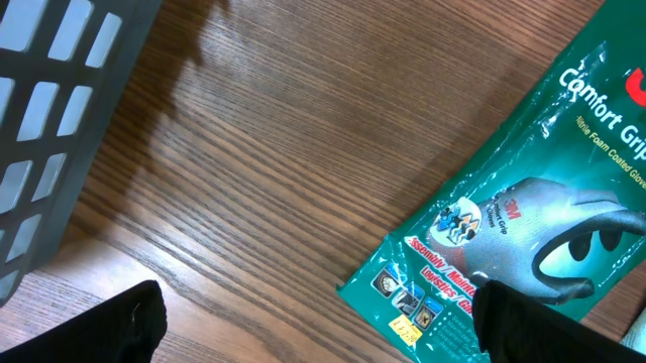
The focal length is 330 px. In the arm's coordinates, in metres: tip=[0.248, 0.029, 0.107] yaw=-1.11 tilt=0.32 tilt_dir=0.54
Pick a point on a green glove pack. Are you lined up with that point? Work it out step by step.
Green glove pack: at (530, 223)
Where the gripper would land: (327, 209)
Gap right in the image ≈ 0.123 m
Gap up in the image ≈ -0.003 m
Image right, in the arm's axes = (cos(yaw), sin(yaw)) = (cos(-1.11), sin(-1.11)) = (0.445, -0.896)
Image up, in the arm's axes = (-sin(yaw), cos(yaw)) = (0.896, 0.445)
Move = gap right × image right + gap up × image up = 0.123 × (0.445, -0.896) + (-0.003) × (0.896, 0.445) = (0.052, -0.112) m
Target = tip + move = (0.248, 0.029) + (0.052, -0.112) = (0.300, -0.083) m
Distance to move = √(0.052² + (-0.112)²) = 0.123 m
Lined up (within 0.02 m)? 0.123 ≥ 0.02, so no
